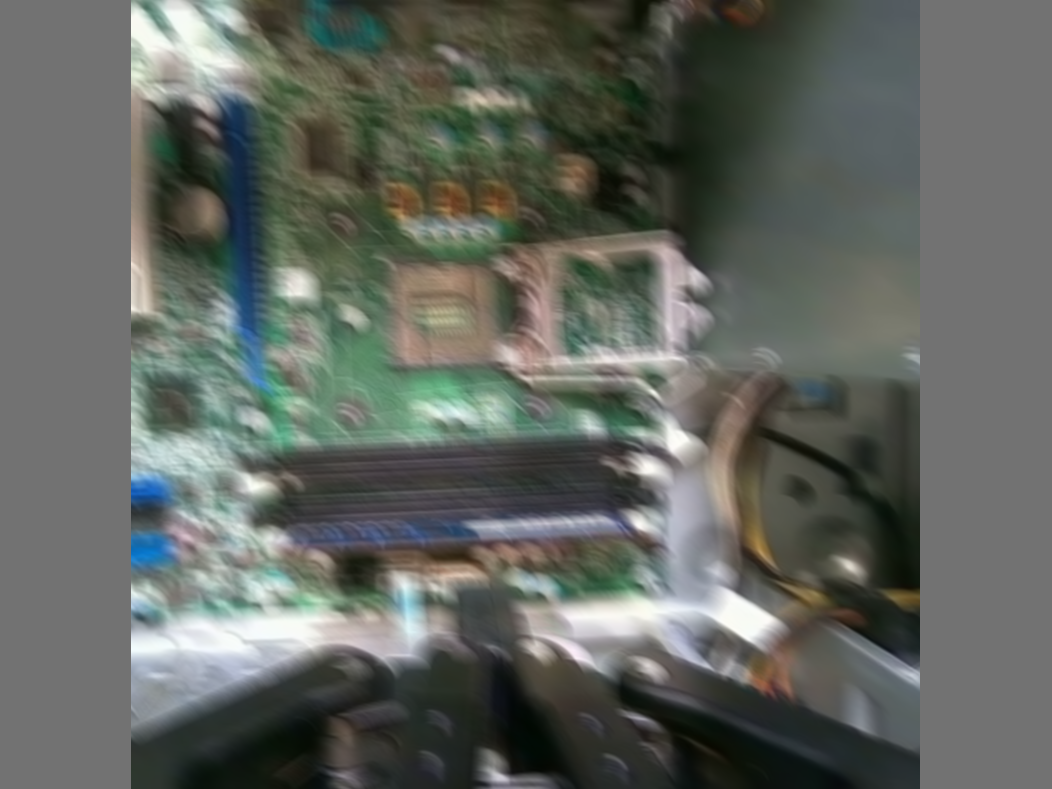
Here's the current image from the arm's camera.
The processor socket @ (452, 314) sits 25.9 centimetres from the camera.
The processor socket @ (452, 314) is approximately 4.1 centimetres in width.
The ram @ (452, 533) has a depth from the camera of 24.5 centimetres.
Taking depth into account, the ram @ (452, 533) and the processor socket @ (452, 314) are 8.5 centimetres apart.
